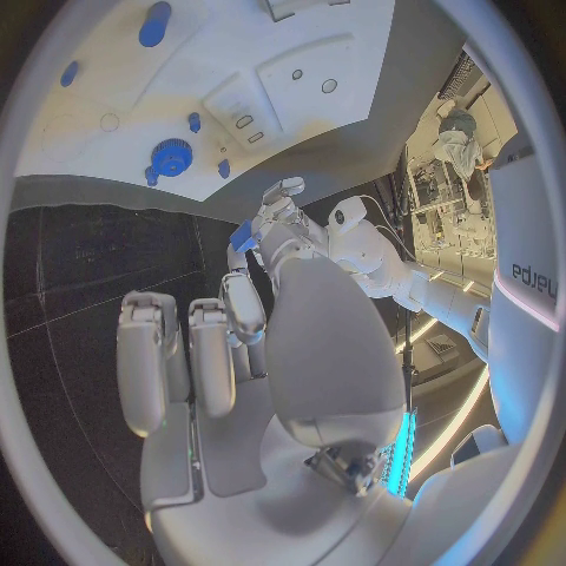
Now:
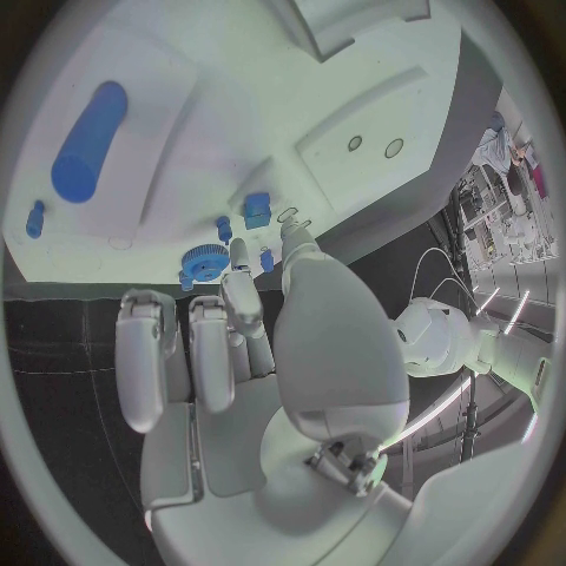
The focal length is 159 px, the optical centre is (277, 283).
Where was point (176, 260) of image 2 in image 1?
[148, 152]
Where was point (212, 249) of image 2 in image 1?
[180, 144]
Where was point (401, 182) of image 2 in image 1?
[341, 121]
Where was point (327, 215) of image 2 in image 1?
[276, 133]
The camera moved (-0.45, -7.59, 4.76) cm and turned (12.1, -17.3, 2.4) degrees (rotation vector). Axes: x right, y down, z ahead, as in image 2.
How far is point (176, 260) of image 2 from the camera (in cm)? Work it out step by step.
Match in image 1: (148, 152)
Lens distortion: too large to triangulate
Depth by eye: about 16.9 cm
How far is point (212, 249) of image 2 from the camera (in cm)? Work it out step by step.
Match in image 1: (180, 144)
Lens distortion: too large to triangulate
Depth by eye: about 17.1 cm
